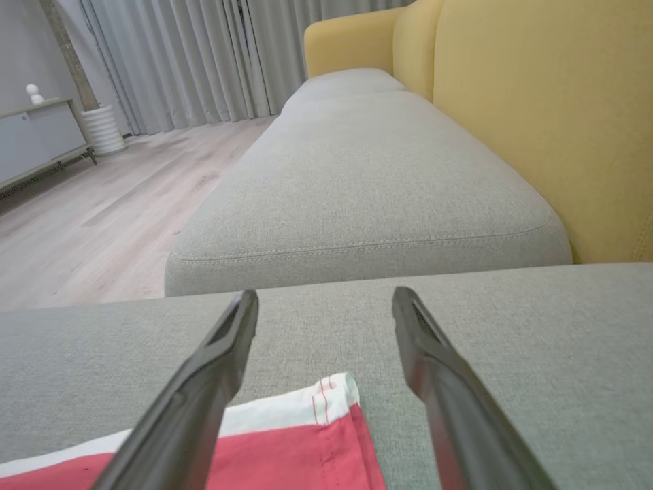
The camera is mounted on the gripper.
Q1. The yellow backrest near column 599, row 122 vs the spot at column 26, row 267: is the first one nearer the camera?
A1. yes

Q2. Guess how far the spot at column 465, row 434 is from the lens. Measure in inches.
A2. about 2.4 inches

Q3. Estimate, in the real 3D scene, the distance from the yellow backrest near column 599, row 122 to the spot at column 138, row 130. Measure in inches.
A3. about 158.7 inches

